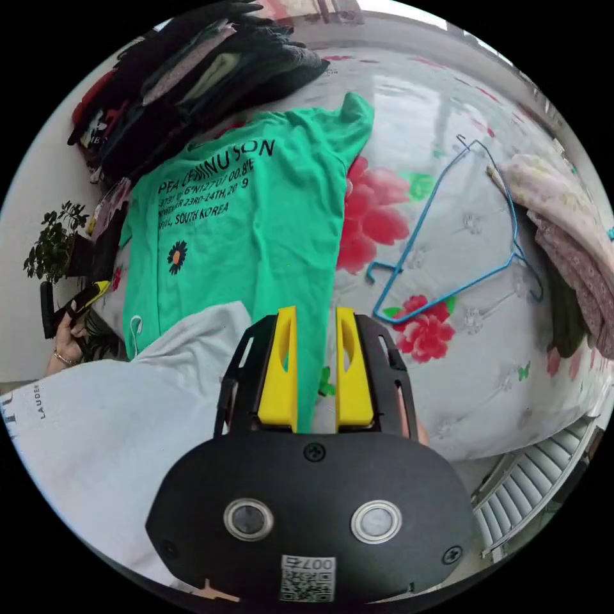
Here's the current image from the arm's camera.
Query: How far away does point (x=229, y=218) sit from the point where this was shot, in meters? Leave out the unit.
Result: 0.253
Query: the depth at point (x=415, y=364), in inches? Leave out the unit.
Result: 7.3
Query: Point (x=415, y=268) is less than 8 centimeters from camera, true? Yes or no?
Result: no
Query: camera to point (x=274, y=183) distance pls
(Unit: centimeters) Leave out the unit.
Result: 23.6
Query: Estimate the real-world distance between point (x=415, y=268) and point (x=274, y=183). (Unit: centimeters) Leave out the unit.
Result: 23.9
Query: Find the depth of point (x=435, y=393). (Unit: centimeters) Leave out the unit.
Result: 17.6
